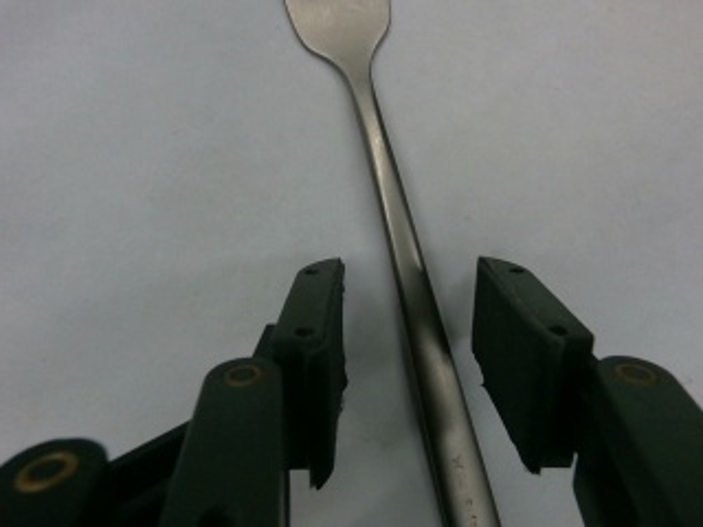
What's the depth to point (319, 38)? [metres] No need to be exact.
0.11

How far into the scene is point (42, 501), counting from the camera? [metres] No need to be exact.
0.05

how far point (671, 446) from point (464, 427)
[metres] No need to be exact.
0.07

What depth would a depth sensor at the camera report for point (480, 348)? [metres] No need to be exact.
0.10

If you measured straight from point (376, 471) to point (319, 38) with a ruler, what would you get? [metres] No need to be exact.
0.10

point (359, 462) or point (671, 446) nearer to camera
point (671, 446)

